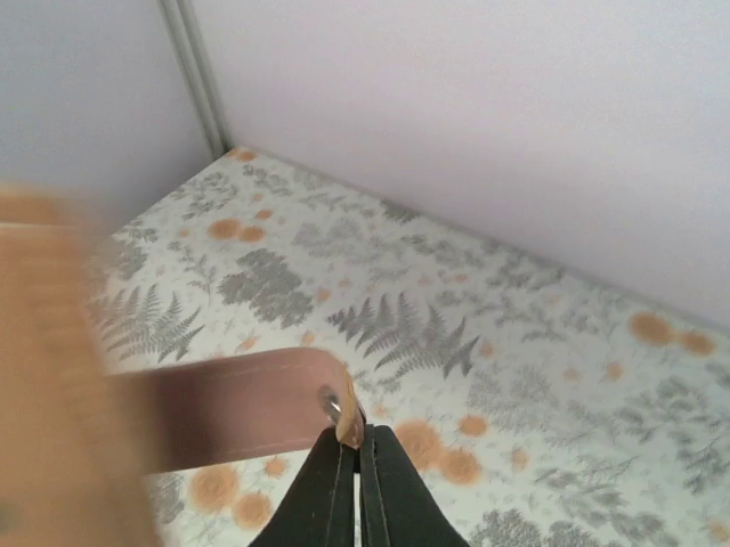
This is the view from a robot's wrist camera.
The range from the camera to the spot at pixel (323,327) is 509 mm.
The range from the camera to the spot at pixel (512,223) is 562 mm.
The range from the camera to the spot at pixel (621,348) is 471 mm.
